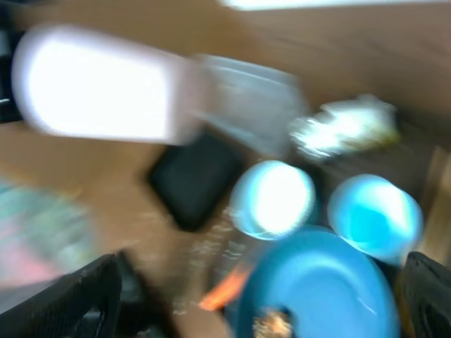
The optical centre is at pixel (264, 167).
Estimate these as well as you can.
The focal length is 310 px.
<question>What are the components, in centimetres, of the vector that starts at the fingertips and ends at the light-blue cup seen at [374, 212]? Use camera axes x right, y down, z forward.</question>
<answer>(11.9, 1.4, 23.2)</answer>
